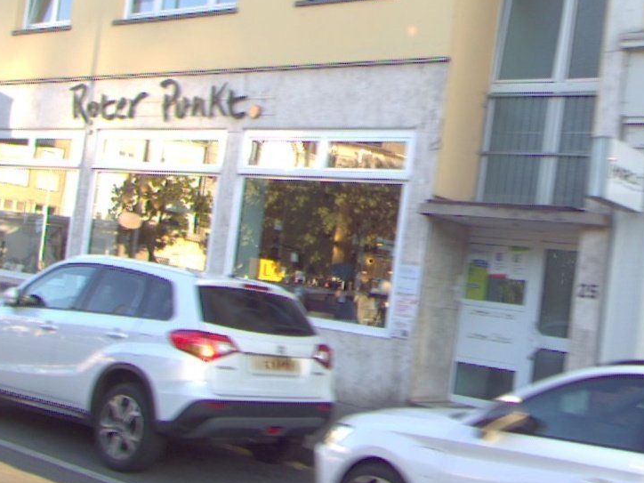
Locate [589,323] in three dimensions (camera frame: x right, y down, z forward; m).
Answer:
(2.91, 0.85, 9.25)

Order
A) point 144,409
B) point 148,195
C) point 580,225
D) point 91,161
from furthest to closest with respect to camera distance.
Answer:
point 148,195 > point 91,161 > point 580,225 > point 144,409

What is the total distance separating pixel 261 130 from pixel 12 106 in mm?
6648

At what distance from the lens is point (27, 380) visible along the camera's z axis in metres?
8.13

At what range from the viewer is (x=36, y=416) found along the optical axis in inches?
366

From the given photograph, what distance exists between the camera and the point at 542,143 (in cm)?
1090

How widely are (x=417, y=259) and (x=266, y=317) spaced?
3.47 m

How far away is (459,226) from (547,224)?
1640 mm

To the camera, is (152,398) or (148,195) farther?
(148,195)

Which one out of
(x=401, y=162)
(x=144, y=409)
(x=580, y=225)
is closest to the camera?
(x=144, y=409)

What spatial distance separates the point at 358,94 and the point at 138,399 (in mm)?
6119

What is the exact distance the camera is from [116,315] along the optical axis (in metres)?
7.54

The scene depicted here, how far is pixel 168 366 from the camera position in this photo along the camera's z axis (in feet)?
22.7

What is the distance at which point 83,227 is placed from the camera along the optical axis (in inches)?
633

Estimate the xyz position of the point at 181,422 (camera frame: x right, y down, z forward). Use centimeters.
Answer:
(-101, 130, 682)

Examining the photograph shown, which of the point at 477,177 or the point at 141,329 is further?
the point at 477,177

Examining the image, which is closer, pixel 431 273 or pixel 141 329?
pixel 141 329

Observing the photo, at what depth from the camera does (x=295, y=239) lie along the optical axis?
19.3 m

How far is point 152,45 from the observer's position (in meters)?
15.4

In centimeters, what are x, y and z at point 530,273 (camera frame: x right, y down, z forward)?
(262, 37, 1086)

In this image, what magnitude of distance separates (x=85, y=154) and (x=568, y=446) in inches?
523

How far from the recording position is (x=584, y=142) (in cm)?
1049

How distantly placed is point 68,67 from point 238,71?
4403mm
